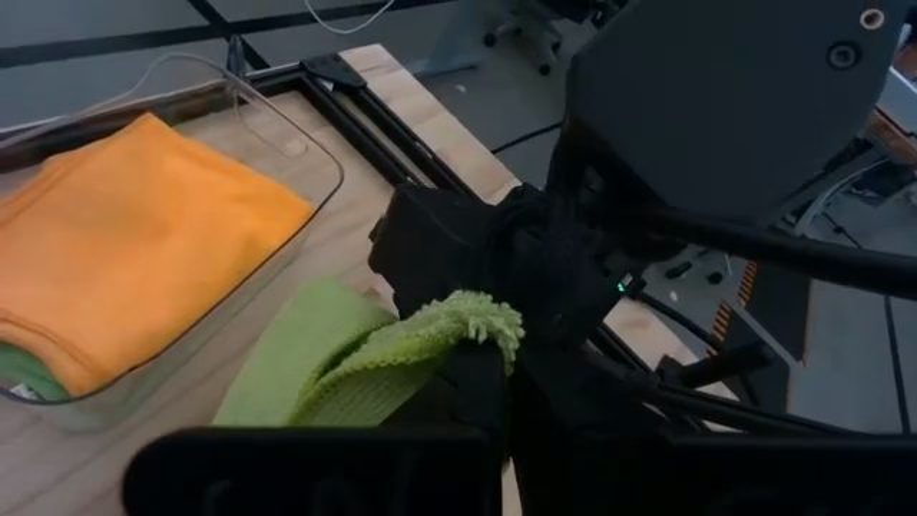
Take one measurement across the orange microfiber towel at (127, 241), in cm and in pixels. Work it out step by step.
Physical span ≈ 15.0 cm
Edge pixels: (54, 156), (196, 320)
Apparent span = √((196 − 54)² + (320 − 156)²) = 217 px
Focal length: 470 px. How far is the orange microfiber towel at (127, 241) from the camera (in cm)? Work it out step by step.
Distance = focal length × physical span / apparent span = 470 × 15.0 / 217 = 32.5 cm
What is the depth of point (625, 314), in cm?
63.4
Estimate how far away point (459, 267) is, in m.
0.151
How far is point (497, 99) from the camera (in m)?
2.454
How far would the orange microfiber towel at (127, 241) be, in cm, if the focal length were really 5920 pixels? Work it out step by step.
Distance = focal length × physical span / apparent span = 5920 × 15.0 / 217 = 409.2 cm
